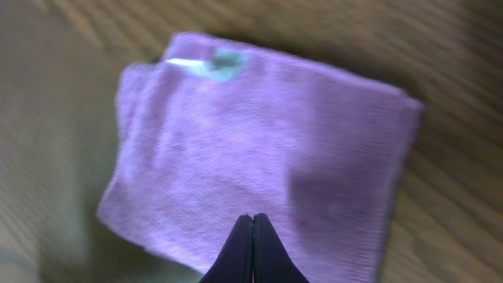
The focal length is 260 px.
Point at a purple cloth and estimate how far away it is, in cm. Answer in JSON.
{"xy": [280, 142], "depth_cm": 14.7}
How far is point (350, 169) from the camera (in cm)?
14.2
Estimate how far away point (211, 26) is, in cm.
16.7
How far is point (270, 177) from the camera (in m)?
0.148
